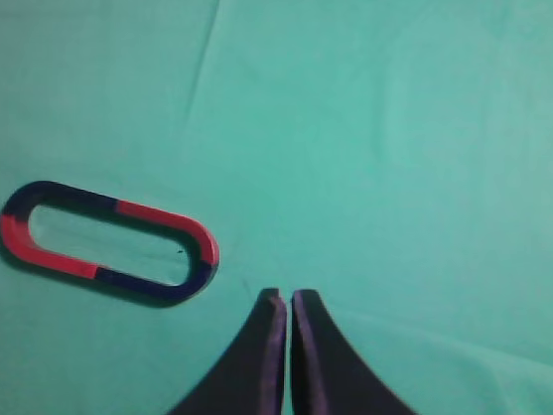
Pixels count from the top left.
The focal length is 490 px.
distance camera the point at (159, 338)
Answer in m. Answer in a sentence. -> The distance between the camera and the point at (159, 338) comes out to 0.374 meters.
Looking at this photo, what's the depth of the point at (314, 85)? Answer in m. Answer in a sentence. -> The camera is separated from the point at (314, 85) by 0.390 meters.
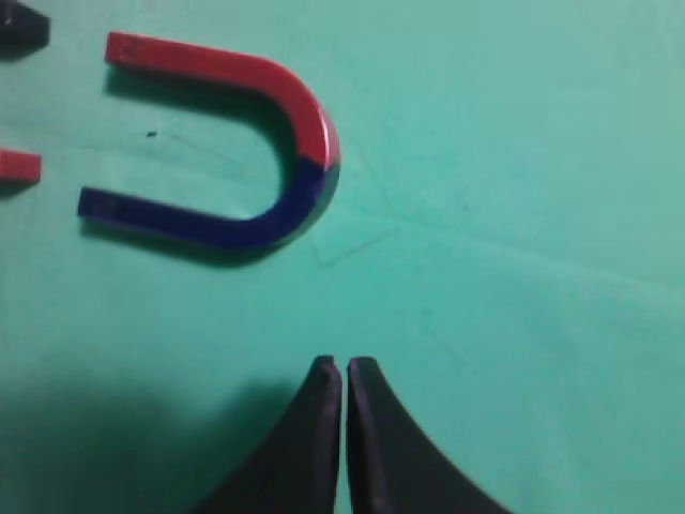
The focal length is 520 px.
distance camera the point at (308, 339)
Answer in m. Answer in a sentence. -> The distance between the camera and the point at (308, 339) comes out to 0.198 meters.
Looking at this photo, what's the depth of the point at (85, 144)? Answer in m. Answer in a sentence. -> The camera is separated from the point at (85, 144) by 0.209 meters.
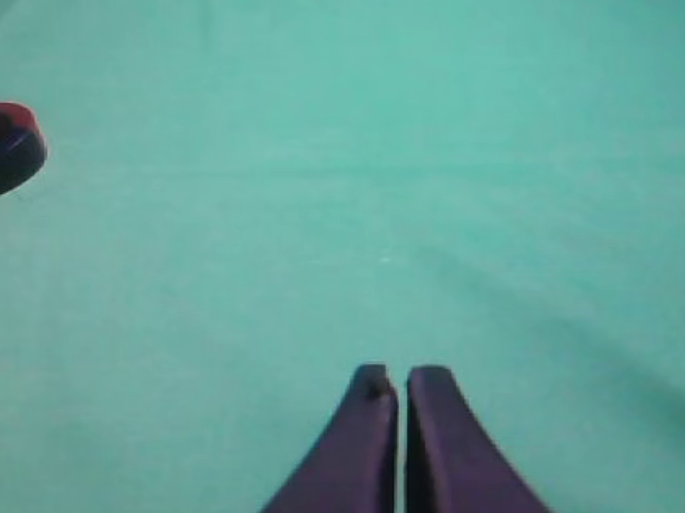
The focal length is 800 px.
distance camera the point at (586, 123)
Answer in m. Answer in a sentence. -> The distance between the camera and the point at (586, 123) comes out to 0.379 meters.
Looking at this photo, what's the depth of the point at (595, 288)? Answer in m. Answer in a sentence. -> The camera is separated from the point at (595, 288) by 0.301 meters.
